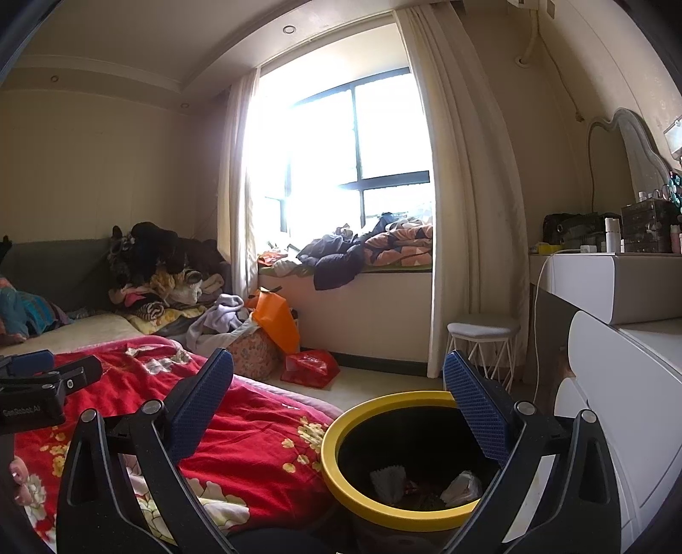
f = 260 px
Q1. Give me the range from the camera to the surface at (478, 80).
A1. 1.02 m

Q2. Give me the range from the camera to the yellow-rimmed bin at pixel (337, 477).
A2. 0.22 m

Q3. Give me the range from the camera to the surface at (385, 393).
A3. 1.34 m

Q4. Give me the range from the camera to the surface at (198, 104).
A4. 2.20 m

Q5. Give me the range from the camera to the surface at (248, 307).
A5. 1.78 m

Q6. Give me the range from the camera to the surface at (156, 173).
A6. 2.06 m

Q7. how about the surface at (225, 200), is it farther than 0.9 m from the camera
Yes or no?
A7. yes

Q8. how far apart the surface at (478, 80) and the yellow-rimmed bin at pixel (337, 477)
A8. 1.77 m

